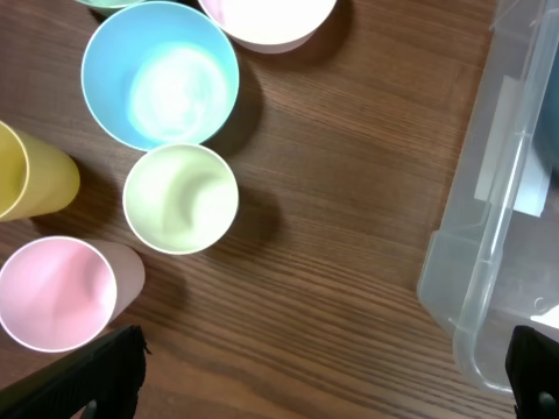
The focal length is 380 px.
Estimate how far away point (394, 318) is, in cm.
35.3
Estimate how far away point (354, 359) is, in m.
0.349
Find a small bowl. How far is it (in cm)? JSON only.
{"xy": [161, 82], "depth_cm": 33.6}
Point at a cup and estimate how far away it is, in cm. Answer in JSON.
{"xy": [16, 175], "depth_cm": 32.5}
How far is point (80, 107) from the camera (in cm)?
33.2
